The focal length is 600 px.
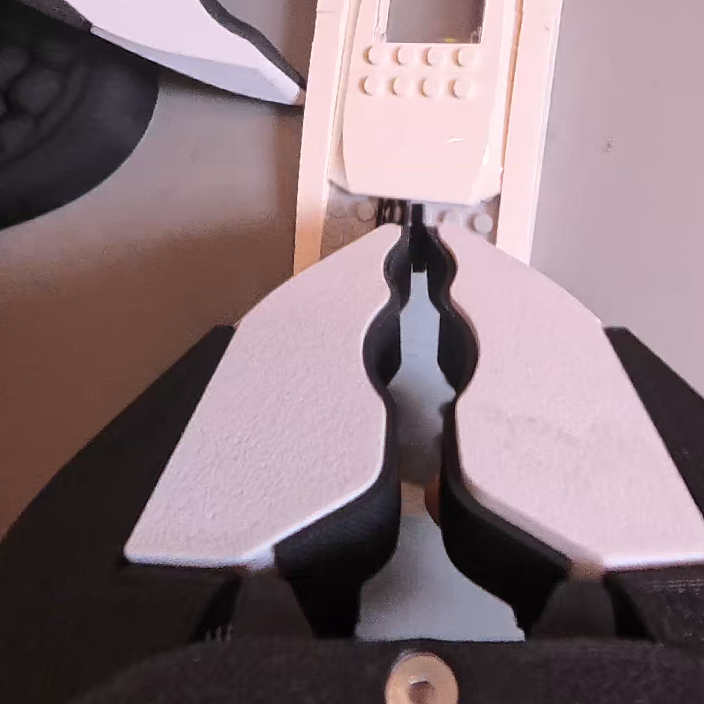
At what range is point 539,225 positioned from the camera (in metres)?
0.149

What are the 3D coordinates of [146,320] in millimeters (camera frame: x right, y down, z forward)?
(-62, -13, 198)

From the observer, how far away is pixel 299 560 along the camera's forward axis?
71mm

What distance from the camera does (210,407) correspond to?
8.6cm

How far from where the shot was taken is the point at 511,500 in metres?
0.071

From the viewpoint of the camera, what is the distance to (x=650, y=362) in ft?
0.279

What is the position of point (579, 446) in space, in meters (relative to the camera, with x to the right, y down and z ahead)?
(0.029, 0.011, 0.075)

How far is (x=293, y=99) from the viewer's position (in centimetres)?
16.5

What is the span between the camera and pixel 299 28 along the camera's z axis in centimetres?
17.1

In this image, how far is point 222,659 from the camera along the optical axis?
0.189 feet

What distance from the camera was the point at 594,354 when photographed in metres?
0.087
